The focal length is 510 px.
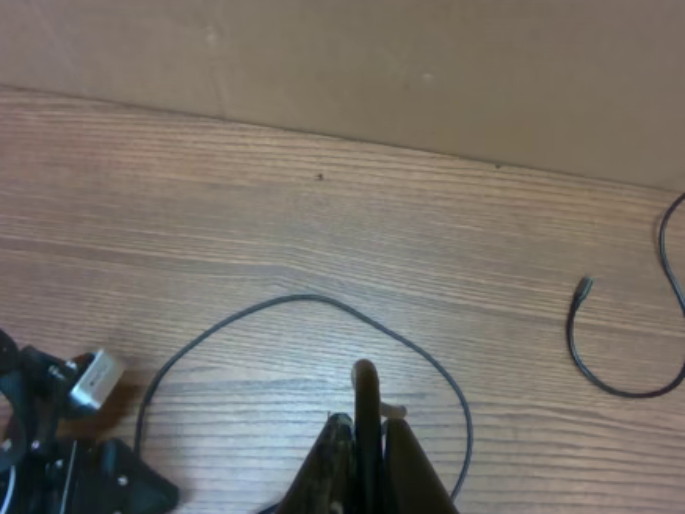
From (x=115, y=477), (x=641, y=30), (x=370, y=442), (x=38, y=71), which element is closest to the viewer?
(x=370, y=442)

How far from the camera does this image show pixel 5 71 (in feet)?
1.742

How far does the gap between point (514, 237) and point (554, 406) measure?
17.3cm

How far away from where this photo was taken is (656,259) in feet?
1.715

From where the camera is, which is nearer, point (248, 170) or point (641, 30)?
point (641, 30)

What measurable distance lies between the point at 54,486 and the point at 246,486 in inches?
6.08

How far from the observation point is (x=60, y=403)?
0.350 m

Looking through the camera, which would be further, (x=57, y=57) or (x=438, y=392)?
(x=57, y=57)

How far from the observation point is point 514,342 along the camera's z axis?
48.2 cm

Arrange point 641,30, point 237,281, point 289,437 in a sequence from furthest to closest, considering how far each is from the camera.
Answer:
point 237,281 > point 289,437 > point 641,30

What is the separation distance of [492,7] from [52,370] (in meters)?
0.408

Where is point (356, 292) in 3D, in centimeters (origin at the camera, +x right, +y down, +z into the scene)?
(1.5, 3.4, 49.2)

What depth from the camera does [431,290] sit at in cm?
49.7

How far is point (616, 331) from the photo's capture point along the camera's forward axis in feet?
1.614

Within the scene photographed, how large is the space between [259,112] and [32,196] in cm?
23.3

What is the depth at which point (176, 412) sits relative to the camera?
1.462 feet

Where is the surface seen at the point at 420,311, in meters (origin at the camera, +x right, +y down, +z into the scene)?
(0.077, 0.052, 0.488)

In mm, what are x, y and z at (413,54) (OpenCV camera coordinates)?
(61, -172, 427)

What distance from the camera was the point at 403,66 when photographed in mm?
443

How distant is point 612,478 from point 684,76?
357mm

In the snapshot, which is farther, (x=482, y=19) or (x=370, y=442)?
(x=482, y=19)

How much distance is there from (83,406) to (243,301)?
16.1 centimetres

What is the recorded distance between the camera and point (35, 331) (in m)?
0.464
